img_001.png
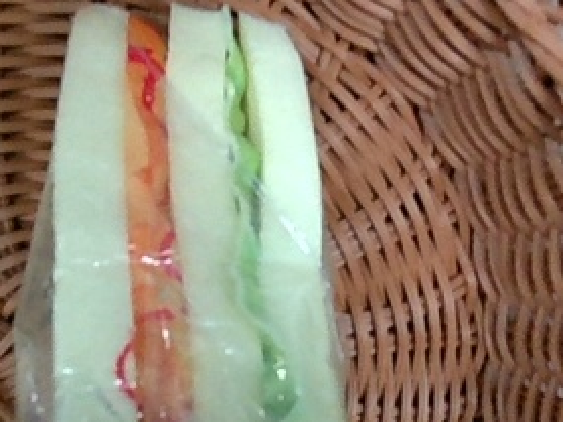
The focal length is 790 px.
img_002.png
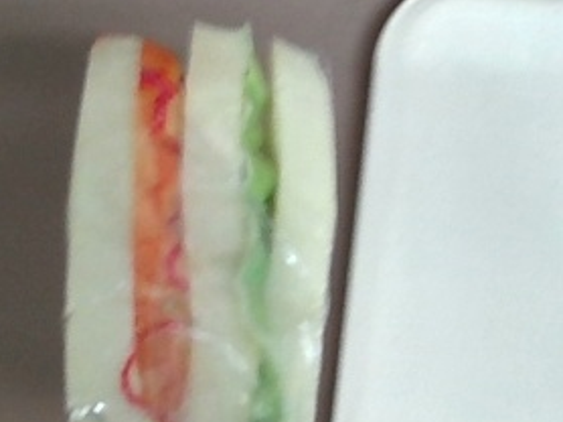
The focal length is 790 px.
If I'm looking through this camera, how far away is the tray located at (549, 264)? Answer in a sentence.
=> The camera is 33.4 cm from the tray located at (549, 264).
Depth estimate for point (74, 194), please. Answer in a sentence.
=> Point (74, 194) sits about 14.9 cm away.
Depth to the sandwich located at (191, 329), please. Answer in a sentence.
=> I'd say 13.4 cm.
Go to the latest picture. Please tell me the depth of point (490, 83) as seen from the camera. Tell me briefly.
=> About 30.8 cm from the camera.
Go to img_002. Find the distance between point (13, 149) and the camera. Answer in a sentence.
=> Its depth is about 30.5 cm.
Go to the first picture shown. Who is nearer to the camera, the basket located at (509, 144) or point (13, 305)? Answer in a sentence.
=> The basket located at (509, 144) is closer.
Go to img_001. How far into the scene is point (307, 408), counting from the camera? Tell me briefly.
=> 13.1 cm from the camera.
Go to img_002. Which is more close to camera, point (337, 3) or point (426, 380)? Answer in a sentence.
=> Point (337, 3) sits closer.
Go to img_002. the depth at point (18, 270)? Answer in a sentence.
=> It's 32.0 cm away.
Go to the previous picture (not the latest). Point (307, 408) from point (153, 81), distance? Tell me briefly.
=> approx 6.8 cm
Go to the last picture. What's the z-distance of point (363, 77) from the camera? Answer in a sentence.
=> Its depth is about 30.6 cm.
